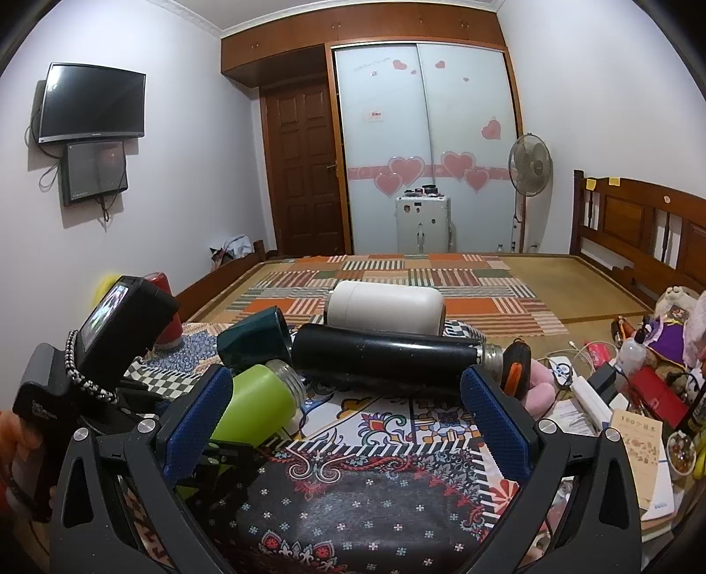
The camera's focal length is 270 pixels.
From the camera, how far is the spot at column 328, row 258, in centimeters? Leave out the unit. 144.1
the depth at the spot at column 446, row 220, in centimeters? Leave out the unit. 169.0
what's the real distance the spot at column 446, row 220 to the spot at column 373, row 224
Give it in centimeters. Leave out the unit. 66.9
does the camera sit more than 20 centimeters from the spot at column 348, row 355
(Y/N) Y
